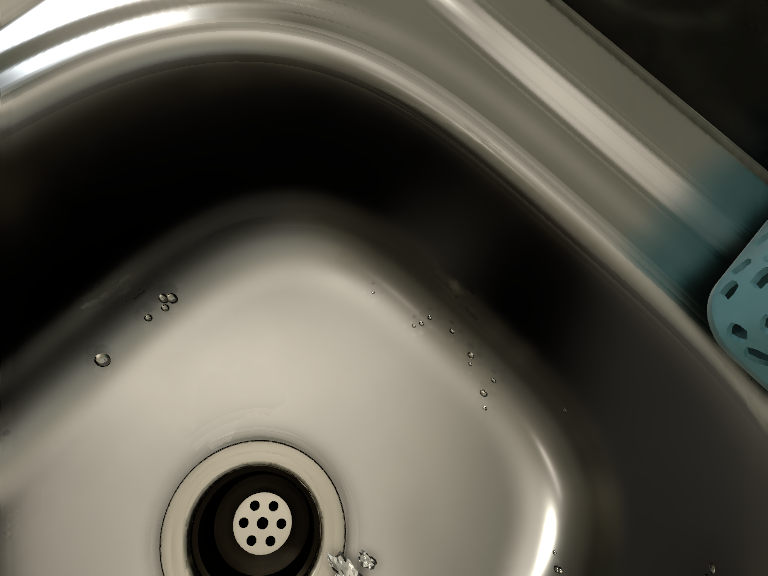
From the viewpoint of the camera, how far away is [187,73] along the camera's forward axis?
0.19 metres

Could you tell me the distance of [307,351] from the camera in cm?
33.7

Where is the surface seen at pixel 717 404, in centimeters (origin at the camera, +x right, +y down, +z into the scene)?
(12.3, 4.3, 17.9)

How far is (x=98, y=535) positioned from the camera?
0.993ft

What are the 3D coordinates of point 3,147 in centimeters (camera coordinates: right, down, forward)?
(-13.6, -5.0, 17.4)

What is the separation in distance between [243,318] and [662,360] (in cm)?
25.3

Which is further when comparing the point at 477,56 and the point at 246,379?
the point at 246,379

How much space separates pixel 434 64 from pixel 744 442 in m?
0.18

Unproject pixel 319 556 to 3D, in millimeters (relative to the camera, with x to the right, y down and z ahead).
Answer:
(-42, 174, 314)

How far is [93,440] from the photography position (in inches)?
12.27

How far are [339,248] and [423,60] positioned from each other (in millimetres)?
175

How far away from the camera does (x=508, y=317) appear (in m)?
0.27

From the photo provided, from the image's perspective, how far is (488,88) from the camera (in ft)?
0.59

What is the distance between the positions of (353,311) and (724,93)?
23.7cm

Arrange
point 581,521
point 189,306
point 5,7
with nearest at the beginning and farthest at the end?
point 5,7 → point 581,521 → point 189,306

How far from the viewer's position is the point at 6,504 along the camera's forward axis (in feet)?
0.98

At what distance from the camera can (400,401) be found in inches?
13.12

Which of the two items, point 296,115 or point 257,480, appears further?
point 257,480

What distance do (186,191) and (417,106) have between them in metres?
0.14

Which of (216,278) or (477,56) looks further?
(216,278)

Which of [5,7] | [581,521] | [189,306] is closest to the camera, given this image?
[5,7]

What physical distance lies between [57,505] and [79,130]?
24.2 centimetres

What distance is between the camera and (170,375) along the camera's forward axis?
32.5 cm
